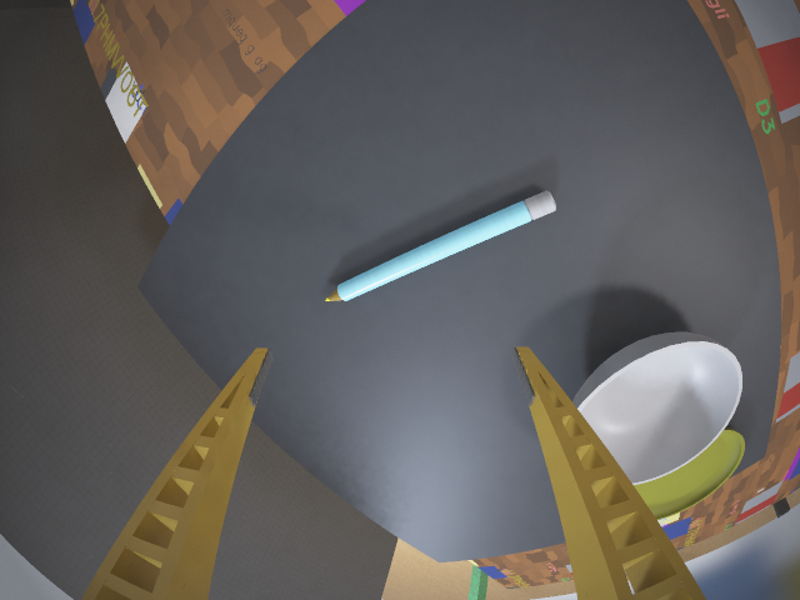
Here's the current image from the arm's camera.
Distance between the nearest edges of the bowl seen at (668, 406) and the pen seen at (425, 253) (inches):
3.1in
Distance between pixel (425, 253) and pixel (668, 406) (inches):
8.0in
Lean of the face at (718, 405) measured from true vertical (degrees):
23°
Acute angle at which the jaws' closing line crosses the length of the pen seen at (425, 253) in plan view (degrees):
30°
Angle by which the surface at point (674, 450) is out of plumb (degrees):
23°
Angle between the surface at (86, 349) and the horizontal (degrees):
90°
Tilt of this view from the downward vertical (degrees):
31°
